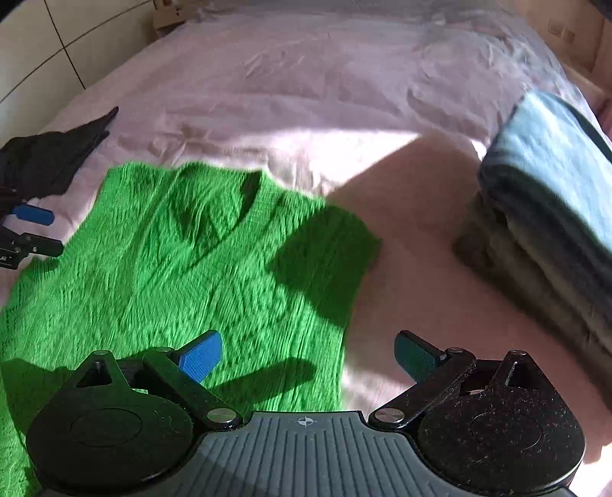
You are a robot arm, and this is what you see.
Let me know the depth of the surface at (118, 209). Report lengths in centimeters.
27.1 centimeters
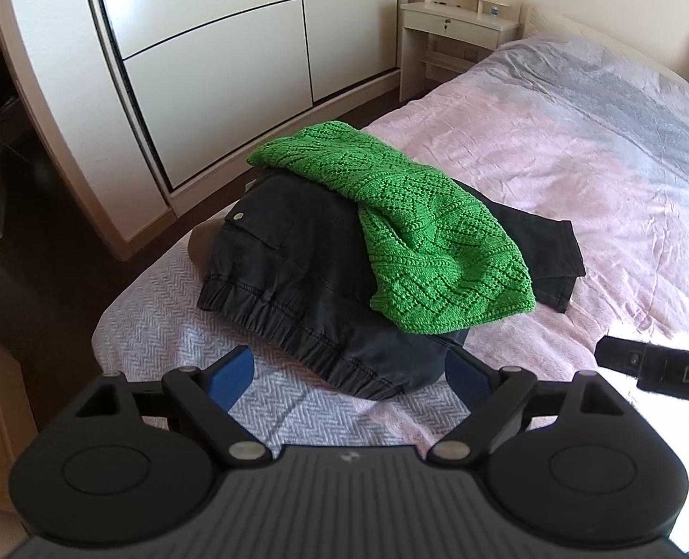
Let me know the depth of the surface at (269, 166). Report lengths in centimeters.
50.0 centimeters
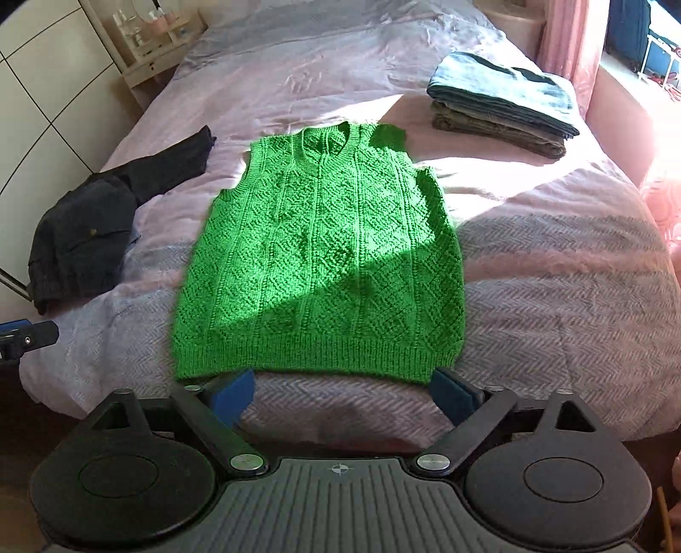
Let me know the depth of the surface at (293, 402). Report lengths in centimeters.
33.8 centimeters
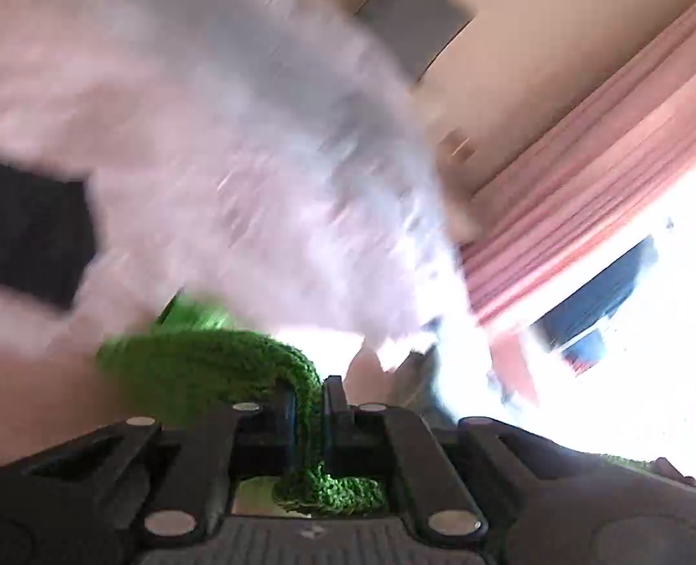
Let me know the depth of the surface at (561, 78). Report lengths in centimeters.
203.3 centimeters
